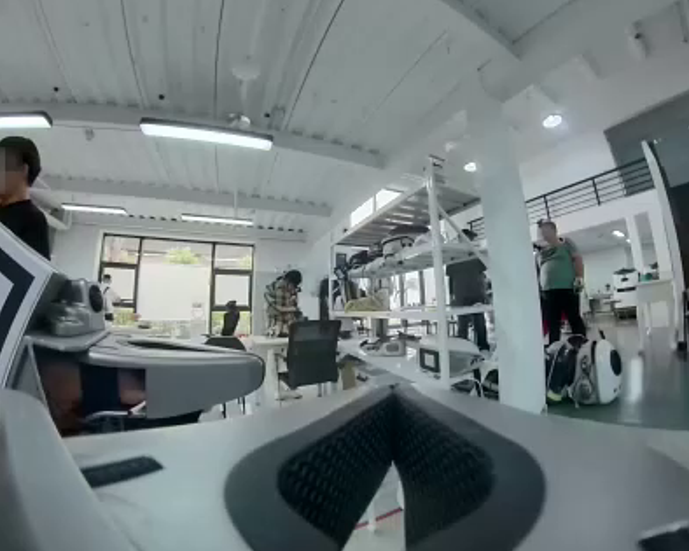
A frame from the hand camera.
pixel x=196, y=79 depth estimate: 1.65 metres
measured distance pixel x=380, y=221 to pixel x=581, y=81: 6.10 metres
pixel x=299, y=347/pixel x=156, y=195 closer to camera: pixel x=299, y=347
